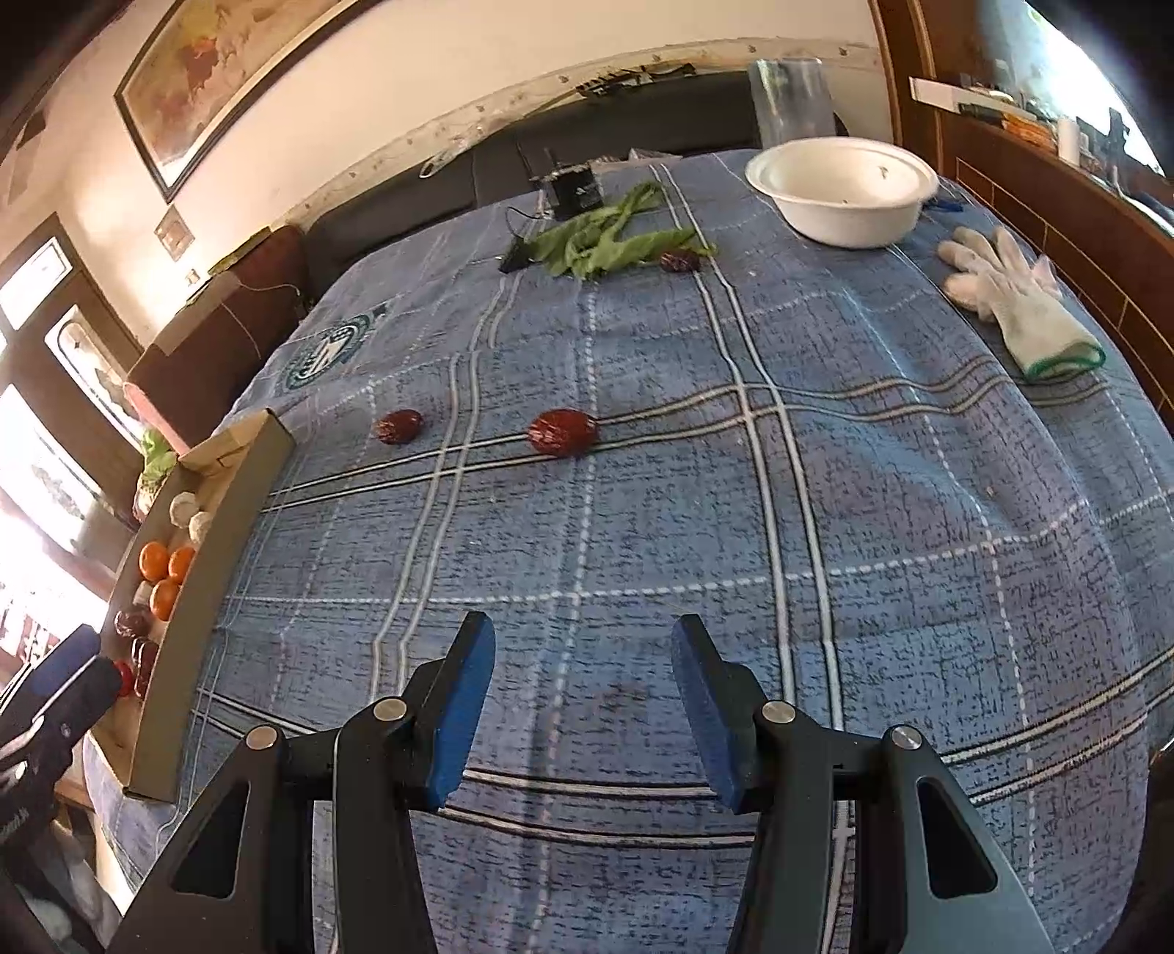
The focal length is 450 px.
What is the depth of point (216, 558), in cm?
22.5
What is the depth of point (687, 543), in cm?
15.8
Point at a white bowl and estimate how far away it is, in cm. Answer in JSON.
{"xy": [850, 194], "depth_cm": 25.1}
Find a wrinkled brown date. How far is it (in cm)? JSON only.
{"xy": [564, 432], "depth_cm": 19.4}
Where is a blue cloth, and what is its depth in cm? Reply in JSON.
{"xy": [833, 468], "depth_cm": 15.0}
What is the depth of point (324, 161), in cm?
115.4
